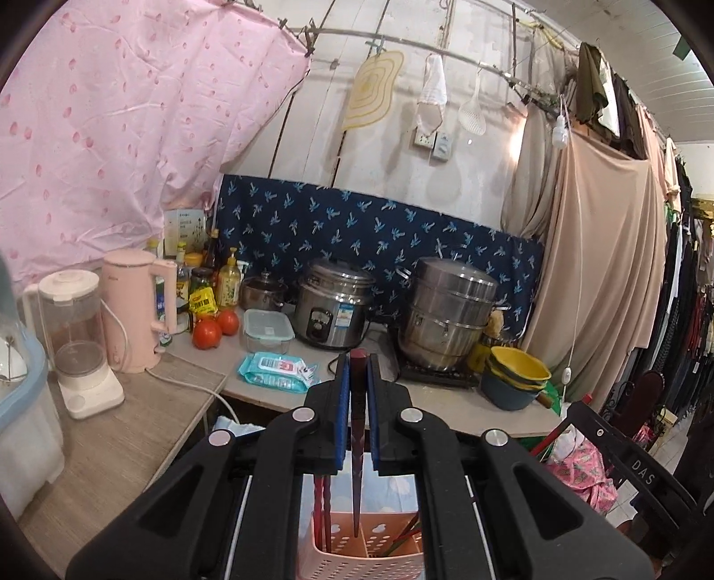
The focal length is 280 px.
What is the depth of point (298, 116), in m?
1.027
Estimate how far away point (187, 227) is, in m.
0.860
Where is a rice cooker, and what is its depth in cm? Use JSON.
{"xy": [336, 310], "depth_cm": 82.0}
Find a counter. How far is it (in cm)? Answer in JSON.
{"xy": [446, 408], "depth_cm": 69.0}
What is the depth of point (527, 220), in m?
1.049
